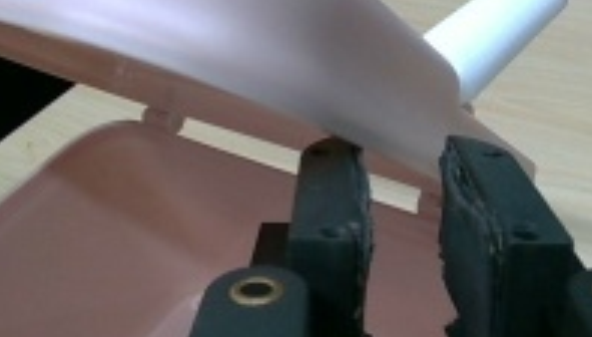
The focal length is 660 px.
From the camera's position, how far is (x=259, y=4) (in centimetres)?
7.9

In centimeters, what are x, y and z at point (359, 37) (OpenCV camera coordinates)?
(0.9, -1.8, 8.8)

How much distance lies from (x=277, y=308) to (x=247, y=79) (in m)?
0.03

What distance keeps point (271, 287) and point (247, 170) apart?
20.0cm

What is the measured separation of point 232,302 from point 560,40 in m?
0.48

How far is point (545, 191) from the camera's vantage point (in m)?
0.38

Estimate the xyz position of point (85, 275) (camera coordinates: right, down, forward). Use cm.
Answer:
(-10.2, 5.2, 32.9)

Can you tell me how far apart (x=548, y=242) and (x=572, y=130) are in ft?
1.21

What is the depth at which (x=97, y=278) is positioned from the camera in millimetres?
335

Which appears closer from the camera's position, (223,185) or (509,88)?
(223,185)

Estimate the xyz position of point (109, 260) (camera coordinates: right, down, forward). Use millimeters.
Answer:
(-93, 46, 338)

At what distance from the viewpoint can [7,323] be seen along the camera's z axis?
0.990 feet

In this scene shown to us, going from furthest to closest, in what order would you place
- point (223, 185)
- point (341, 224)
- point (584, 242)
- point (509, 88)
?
point (509, 88)
point (584, 242)
point (223, 185)
point (341, 224)

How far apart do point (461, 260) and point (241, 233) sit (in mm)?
239

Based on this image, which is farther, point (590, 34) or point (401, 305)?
point (590, 34)

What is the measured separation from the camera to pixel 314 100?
85mm

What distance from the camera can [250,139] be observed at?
1.591 feet

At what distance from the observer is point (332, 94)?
8.7 cm

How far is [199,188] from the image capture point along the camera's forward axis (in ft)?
1.02

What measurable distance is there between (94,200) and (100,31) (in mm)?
258

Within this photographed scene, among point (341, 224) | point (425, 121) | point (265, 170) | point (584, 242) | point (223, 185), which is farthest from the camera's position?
point (584, 242)

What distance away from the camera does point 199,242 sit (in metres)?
0.35

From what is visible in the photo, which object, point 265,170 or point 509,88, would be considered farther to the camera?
point 509,88
